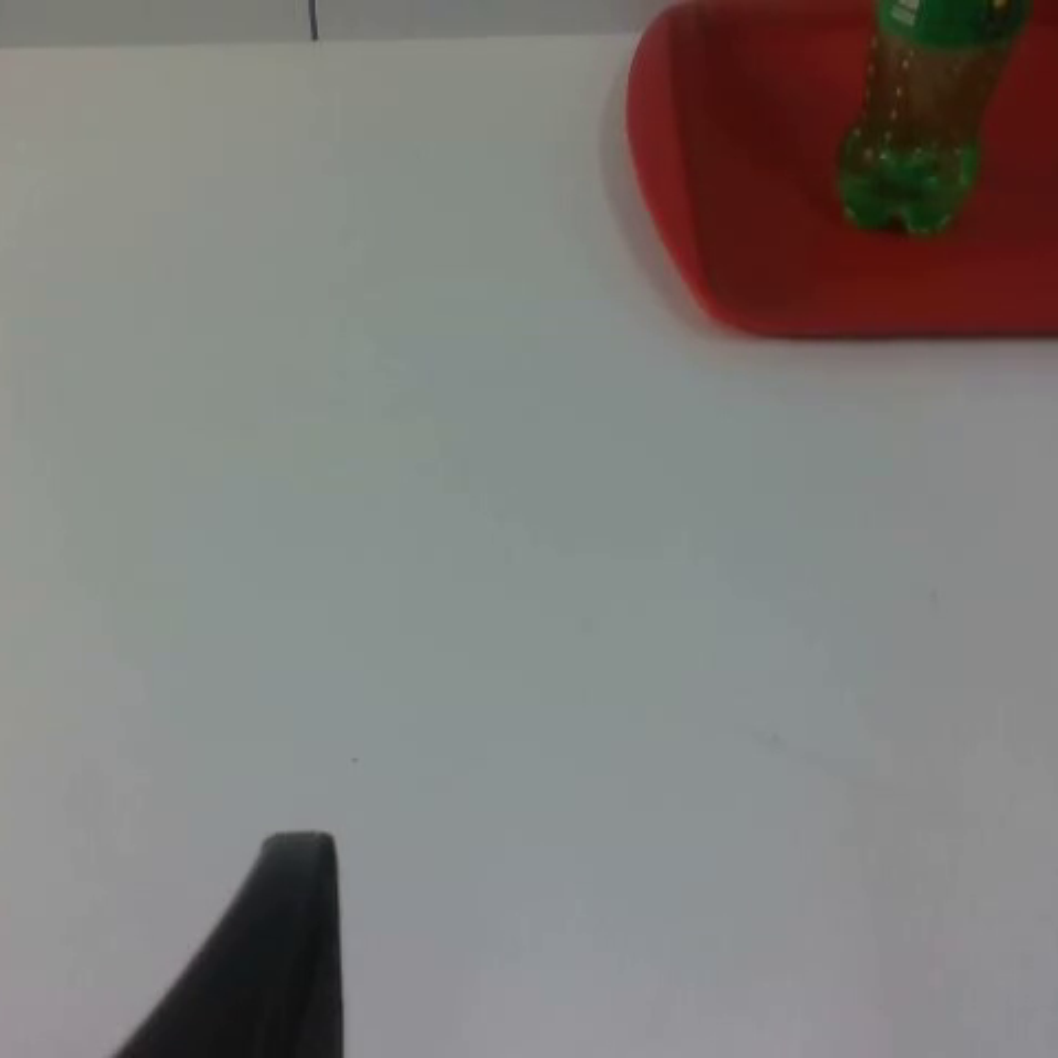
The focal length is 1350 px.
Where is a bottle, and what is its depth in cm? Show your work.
Pixel: (920, 133)
Edges: (864, 94), (981, 123)
Apparent size = √((981 − 864)² + (123 − 94)²) = 121 px
Physical size ≈ 5.0 cm
Depth = focal length × physical size / apparent size = 1350 × 5.0 / 121 = 55.8 cm
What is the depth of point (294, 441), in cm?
55.2
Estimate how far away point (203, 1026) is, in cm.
8.6
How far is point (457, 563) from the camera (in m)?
0.506
